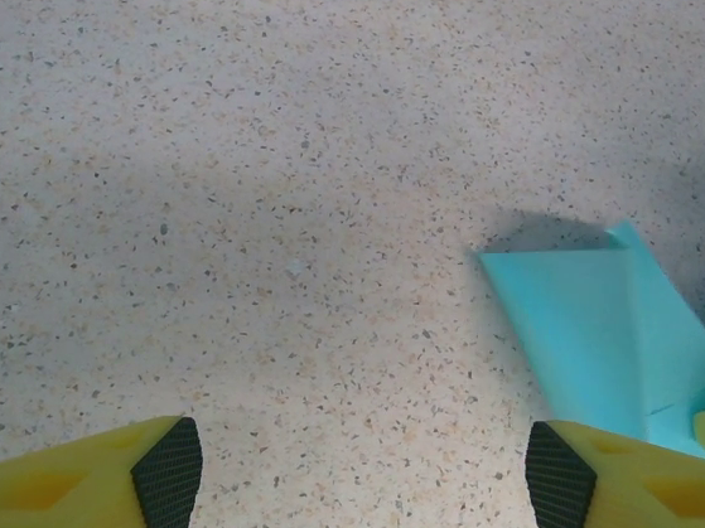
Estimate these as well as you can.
I'm trying to figure out how much farther back the spot at pixel (151,30) is than the spot at pixel (566,502). Any idea? Give it in mm. A rough figure will do.
=> 186 mm
What's the depth of the spot at pixel (474,120) in this frame? Give it in mm. A rough figure will do.
=> 295 mm
How far off is the spot at pixel (273,195) from whoever took this picture? Give it in mm. A rough figure will do.
=> 250 mm
Depth ordering question: the spot at pixel (313,489) in front of the spot at pixel (517,212) relative to the camera?
=> yes
Distance of the spot at pixel (313,489) relative to the spot at pixel (273,195)? Give it in mm. A rough figure will do.
=> 139 mm
